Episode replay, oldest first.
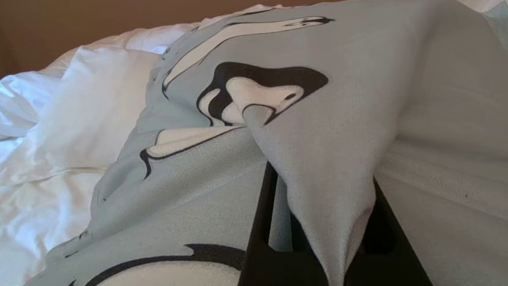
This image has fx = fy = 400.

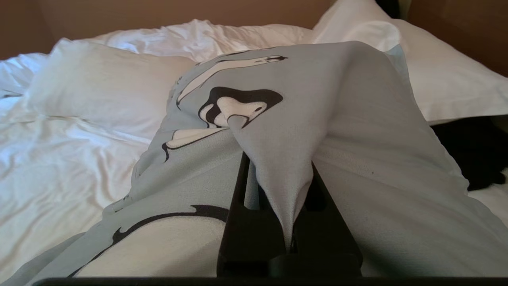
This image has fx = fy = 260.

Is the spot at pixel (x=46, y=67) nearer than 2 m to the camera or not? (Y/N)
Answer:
Y
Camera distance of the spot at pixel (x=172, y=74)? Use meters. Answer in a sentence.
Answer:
In this image, the depth of the spot at pixel (x=172, y=74) is roughly 0.91 m.
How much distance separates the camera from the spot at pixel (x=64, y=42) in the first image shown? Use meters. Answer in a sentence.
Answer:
The distance from the camera to the spot at pixel (x=64, y=42) in the first image shown comes out to 2.44 m.
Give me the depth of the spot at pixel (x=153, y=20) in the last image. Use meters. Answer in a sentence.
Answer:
Measured from the camera, the spot at pixel (x=153, y=20) in the last image is 2.16 m away.
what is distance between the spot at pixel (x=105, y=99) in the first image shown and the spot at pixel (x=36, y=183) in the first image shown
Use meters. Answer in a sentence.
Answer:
Between the spot at pixel (x=105, y=99) in the first image shown and the spot at pixel (x=36, y=183) in the first image shown, the distance is 0.26 m.
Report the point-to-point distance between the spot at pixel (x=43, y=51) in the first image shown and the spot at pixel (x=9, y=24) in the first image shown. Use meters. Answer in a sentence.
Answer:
A string stretched from the spot at pixel (x=43, y=51) in the first image shown to the spot at pixel (x=9, y=24) in the first image shown would measure 0.22 m.
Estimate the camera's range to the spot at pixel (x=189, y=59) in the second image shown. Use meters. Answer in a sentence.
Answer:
The distance between the lens and the spot at pixel (x=189, y=59) in the second image shown is 1.01 m.
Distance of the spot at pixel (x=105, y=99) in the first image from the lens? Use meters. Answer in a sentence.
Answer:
The spot at pixel (x=105, y=99) in the first image appears at a camera distance of 0.95 m.
